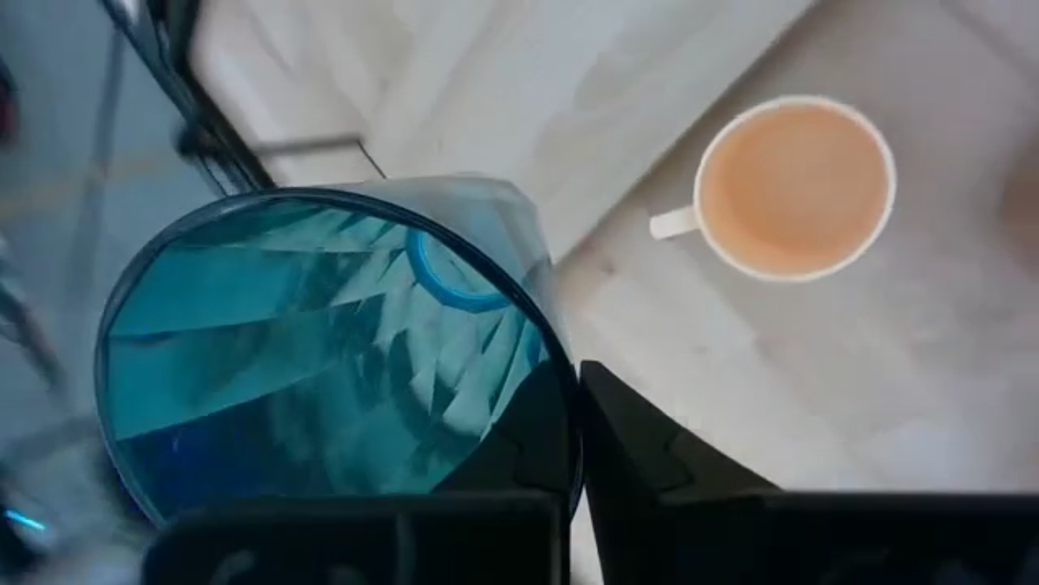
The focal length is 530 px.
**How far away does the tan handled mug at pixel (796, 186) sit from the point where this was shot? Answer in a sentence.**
From where the picture was taken, the tan handled mug at pixel (796, 186) is about 26.8 cm away.

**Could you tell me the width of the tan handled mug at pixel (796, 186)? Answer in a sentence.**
The physical width of the tan handled mug at pixel (796, 186) comes out to 8.5 cm.

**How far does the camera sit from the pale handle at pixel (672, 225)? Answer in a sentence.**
The pale handle at pixel (672, 225) lies at roughly 29.0 cm from the camera.

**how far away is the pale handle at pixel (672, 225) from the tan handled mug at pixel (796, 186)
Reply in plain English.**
Straight-line distance, the tan handled mug at pixel (796, 186) to the pale handle at pixel (672, 225): 6.4 cm.

